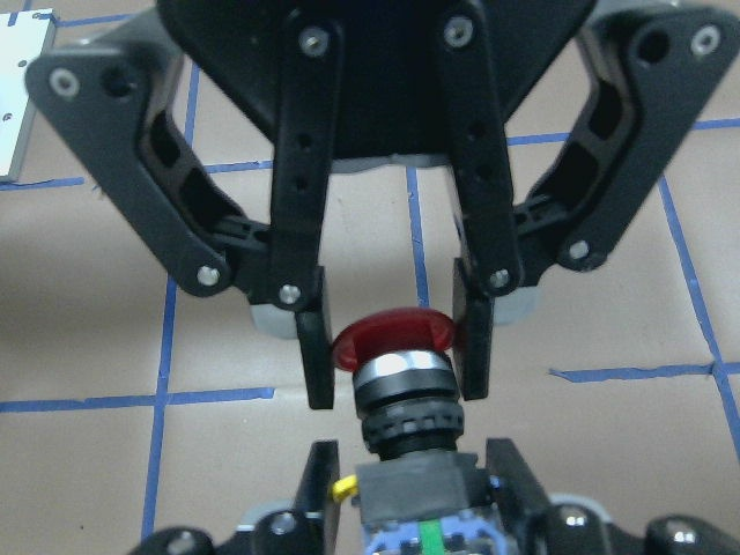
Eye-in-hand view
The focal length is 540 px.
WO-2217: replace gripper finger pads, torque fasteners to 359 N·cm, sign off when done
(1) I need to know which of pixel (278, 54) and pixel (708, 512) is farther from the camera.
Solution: pixel (708, 512)
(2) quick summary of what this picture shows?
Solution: A black two-finger gripper holds an object with a red top and a silver and dark ringed neck, above a tan surface marked with a grid of tape, with parts of a second gripper-like mechanism at the bottom.
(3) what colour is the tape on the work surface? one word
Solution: Blue
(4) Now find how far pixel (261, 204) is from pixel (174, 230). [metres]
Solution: 0.438
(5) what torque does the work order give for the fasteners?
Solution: 359 N·cm
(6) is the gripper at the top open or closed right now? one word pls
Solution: Closed
